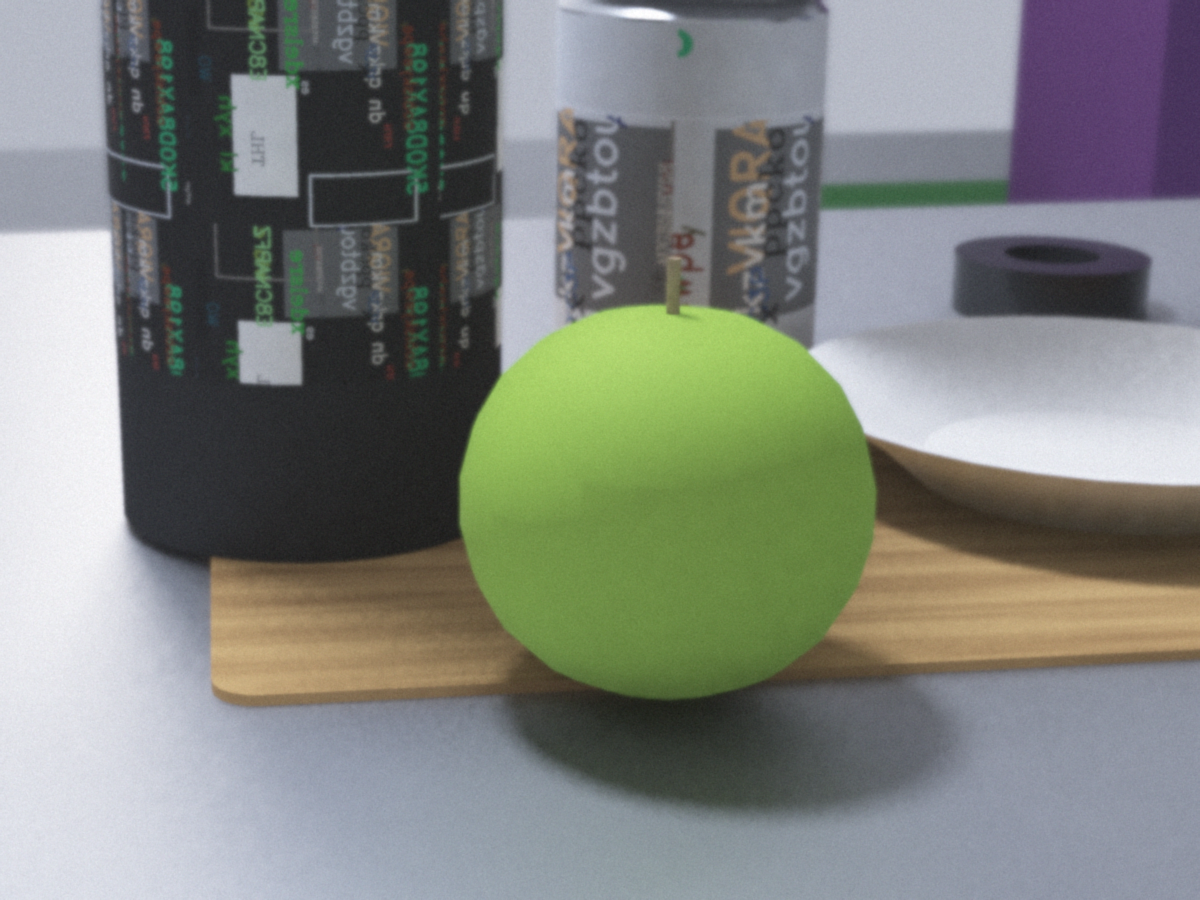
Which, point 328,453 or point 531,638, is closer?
point 531,638

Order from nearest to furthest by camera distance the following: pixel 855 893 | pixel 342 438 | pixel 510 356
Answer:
1. pixel 855 893
2. pixel 342 438
3. pixel 510 356

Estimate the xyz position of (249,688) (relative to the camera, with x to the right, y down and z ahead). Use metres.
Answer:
(-0.065, 0.044, 0.401)

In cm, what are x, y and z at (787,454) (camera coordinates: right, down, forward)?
(3.2, 0.1, 36.8)

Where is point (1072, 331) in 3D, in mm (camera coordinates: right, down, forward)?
(132, -33, 604)

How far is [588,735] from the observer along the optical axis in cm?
38.9

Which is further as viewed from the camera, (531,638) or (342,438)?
(342,438)

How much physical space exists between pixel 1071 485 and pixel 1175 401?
123 mm

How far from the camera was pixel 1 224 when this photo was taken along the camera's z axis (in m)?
3.953

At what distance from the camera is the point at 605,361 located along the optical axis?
37.5 centimetres

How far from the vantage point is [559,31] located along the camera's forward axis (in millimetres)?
581

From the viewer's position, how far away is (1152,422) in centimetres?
57.3

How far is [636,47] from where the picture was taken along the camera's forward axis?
1.830 ft

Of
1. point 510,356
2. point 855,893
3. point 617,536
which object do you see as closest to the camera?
point 855,893

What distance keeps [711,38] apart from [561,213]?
6.8 cm

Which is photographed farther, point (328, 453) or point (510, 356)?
point (510, 356)

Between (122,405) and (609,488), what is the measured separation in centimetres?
16.2

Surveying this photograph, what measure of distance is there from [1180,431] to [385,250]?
230 millimetres

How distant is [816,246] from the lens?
597 mm

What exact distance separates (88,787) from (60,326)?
339mm

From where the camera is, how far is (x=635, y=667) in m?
0.375

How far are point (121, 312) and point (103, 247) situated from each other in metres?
0.337

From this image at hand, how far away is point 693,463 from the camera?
0.362 m
